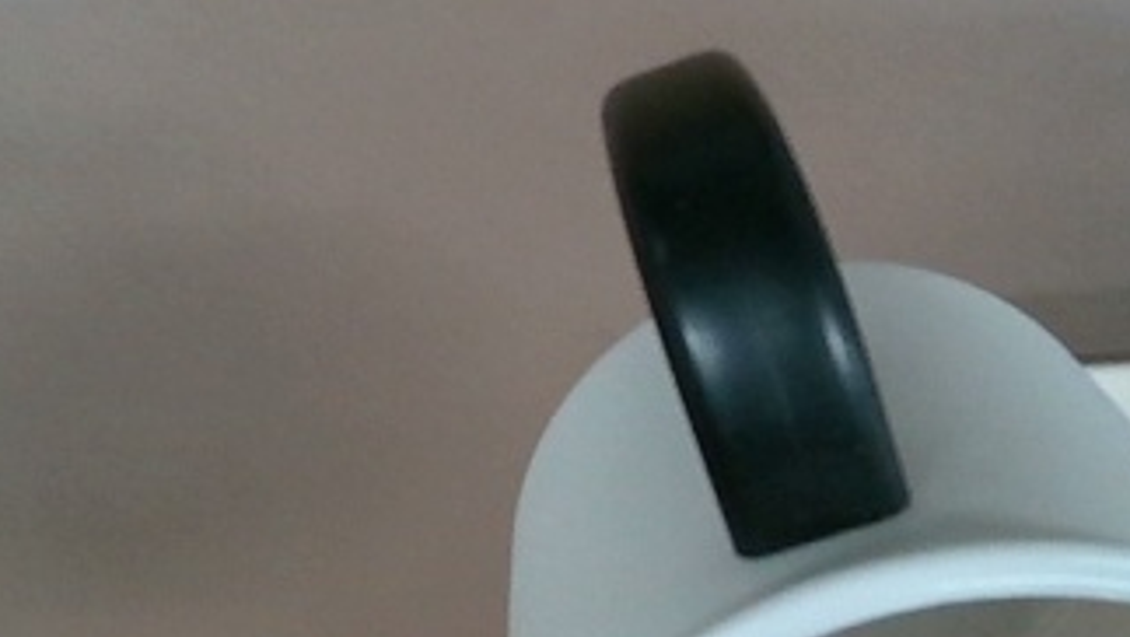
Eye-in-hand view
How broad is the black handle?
16 mm.
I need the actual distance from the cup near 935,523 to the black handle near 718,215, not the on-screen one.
33 mm.
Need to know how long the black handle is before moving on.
46 mm.
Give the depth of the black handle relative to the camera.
118 mm.
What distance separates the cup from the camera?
118 mm.
